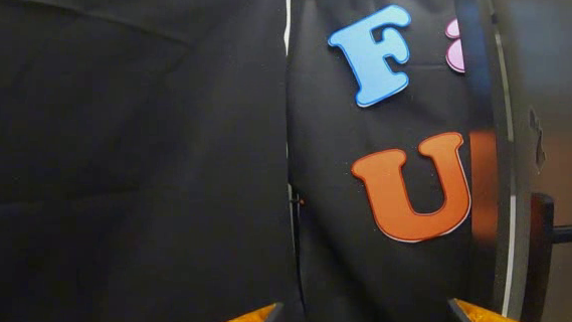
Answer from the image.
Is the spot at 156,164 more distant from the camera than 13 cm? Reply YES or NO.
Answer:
YES.
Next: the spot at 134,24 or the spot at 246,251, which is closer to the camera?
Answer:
The spot at 134,24.
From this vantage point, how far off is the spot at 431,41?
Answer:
Around 32.3 cm.
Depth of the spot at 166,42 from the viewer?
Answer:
Around 25.4 cm.
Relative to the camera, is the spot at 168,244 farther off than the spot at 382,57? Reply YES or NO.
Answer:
NO.
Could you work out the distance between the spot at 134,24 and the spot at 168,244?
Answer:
Around 21.0 cm.
